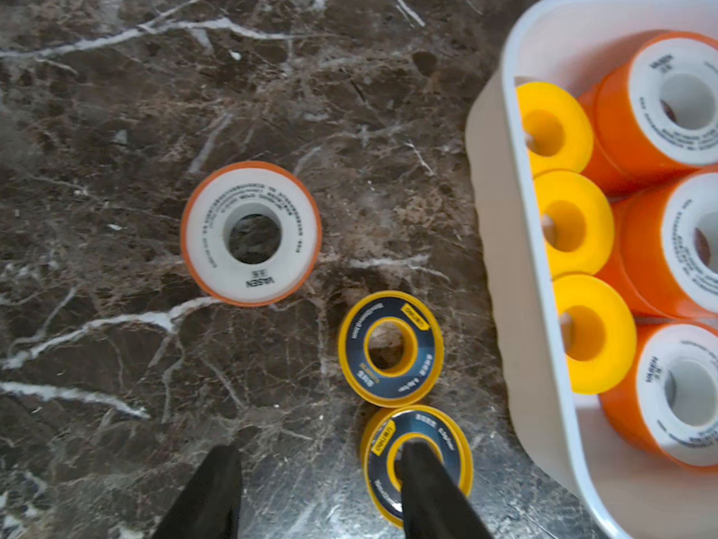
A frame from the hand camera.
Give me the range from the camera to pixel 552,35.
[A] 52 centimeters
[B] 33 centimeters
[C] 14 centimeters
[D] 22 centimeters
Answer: D
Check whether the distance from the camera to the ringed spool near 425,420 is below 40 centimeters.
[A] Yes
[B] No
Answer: A
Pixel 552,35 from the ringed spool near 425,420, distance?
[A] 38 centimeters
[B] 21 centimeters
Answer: B
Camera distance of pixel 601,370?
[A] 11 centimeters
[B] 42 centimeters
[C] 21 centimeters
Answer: C
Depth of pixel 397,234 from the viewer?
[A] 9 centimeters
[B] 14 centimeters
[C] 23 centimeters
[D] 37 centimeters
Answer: C
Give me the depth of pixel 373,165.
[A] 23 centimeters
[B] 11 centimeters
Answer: A
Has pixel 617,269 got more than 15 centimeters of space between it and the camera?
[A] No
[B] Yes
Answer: B
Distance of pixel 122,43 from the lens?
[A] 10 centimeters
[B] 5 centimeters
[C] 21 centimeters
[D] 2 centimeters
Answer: C
